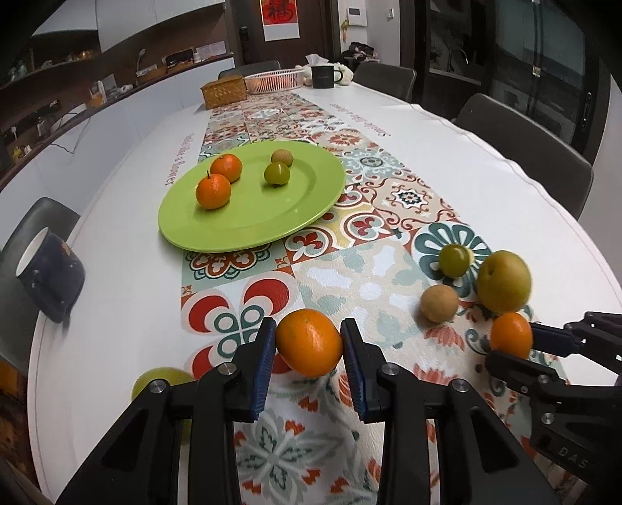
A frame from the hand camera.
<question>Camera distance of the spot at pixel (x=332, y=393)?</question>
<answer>5.2 in.</answer>
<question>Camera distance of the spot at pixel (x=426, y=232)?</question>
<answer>8.2 in.</answer>
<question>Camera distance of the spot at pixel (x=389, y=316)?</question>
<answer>6.3 in.</answer>
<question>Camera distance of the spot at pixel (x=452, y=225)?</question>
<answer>8.5 in.</answer>
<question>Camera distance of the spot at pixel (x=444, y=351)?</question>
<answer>5.5 in.</answer>
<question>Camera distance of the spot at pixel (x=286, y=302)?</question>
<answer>6.9 in.</answer>
